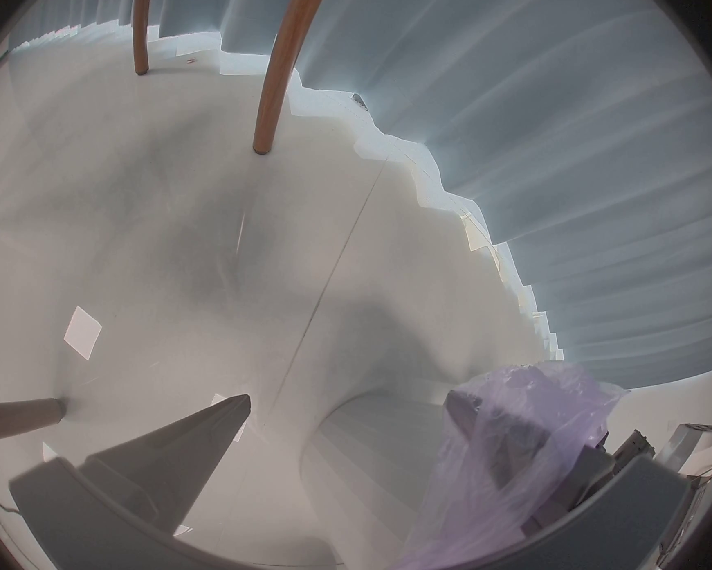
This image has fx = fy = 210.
Prompt: Does the point at (266,213) appear deeper in the image than the point at (170,272)?
Response: yes

Prompt: Does the point at (184,172) appear deeper in the image than the point at (171,379)?
Response: yes

Prompt: Does the point at (171,391) appear deeper in the image than the point at (284,169)?
Response: no

Prompt: Now find how far the point at (266,213) is from the point at (170,272).
Response: Approximately 13.2 cm.

Prompt: depth from camera for the point at (261,398)
Response: Somewhere near 19.8 cm.

Prompt: What distance is there between the point at (261,398) and the point at (184,172)?
Response: Straight line: 28.6 cm.

Prompt: distance from the point at (171,379) to the point at (171,391)?
Response: Roughly 1.3 cm in a straight line.

